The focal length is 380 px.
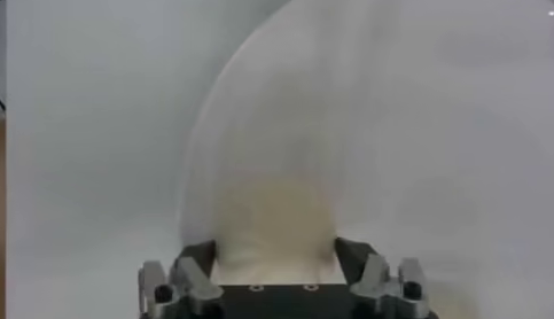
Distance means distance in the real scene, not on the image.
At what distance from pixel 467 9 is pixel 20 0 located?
282 mm

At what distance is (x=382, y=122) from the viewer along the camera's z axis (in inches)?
10.09

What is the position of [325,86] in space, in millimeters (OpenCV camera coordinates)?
(30, -47, 246)

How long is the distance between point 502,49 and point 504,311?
0.605 ft

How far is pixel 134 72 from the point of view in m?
0.23

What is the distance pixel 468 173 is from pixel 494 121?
41 mm

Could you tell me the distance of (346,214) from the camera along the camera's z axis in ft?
0.84

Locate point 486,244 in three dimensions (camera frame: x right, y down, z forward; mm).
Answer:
(148, 61, 275)

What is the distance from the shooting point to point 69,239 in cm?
23.3

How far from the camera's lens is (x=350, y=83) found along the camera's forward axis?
0.816 feet

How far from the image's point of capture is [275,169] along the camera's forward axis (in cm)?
24.2

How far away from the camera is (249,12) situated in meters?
0.24

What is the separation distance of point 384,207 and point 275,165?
0.08 m

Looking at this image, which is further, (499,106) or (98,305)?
(499,106)

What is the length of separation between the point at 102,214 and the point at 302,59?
159 millimetres

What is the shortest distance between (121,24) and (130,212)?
0.387ft

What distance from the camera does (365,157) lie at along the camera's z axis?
257mm

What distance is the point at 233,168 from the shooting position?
0.24 meters

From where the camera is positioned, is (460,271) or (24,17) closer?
(24,17)

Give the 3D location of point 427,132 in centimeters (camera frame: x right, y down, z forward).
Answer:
(10.1, -1.8, 26.2)

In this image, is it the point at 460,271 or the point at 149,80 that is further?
the point at 460,271
